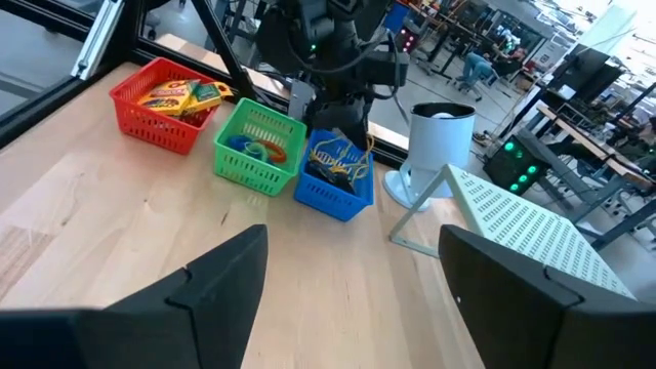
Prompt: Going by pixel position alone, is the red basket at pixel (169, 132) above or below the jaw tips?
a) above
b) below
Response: a

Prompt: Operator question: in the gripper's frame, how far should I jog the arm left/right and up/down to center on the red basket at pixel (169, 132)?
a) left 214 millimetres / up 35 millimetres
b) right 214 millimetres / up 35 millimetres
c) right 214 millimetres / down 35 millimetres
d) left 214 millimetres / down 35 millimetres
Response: d

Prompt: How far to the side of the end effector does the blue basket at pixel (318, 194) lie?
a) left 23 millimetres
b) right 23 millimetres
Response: a

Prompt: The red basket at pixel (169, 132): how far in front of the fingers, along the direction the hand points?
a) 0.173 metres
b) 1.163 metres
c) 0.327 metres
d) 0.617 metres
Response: c

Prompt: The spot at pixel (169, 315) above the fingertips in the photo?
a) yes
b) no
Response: b

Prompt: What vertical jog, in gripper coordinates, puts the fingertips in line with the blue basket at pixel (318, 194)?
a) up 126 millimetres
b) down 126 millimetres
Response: b

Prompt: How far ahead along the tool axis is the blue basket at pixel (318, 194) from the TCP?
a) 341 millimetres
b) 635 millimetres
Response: a

